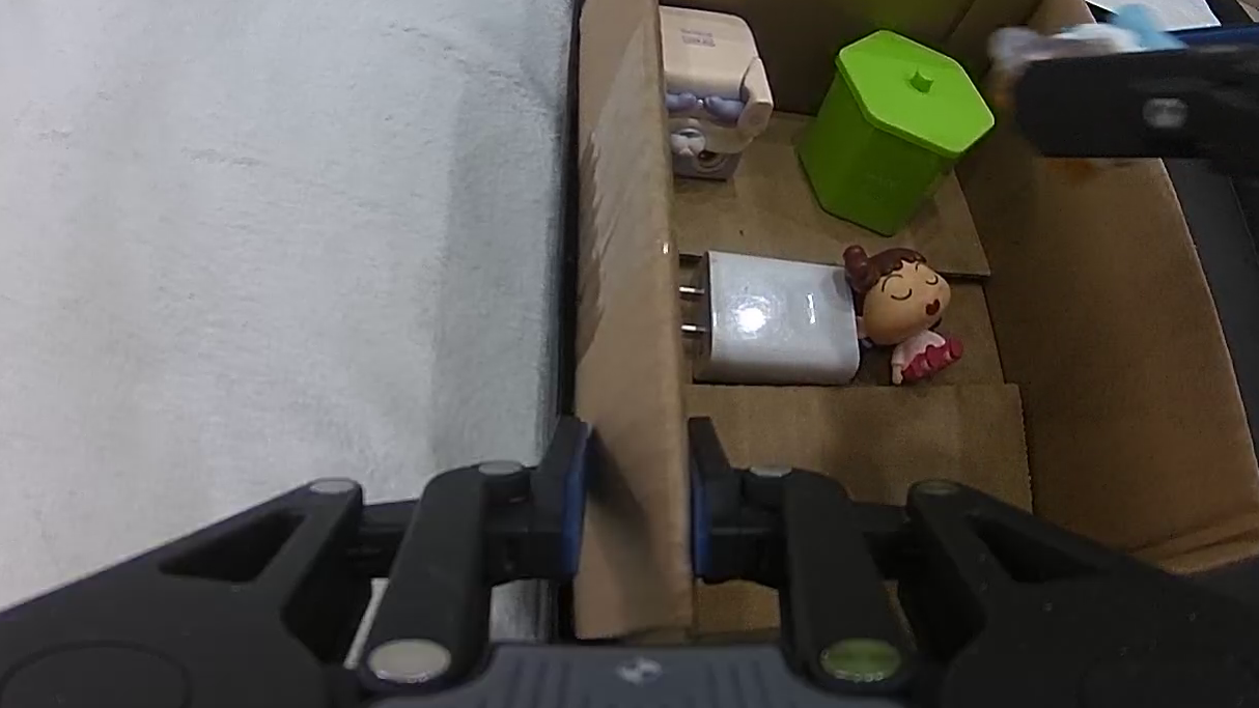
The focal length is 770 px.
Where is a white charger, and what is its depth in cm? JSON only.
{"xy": [770, 319], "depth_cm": 21.6}
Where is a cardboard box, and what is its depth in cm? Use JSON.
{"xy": [1092, 399], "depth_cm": 20.2}
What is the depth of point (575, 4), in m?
0.290
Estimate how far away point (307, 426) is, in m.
0.195
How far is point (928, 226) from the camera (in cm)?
26.8
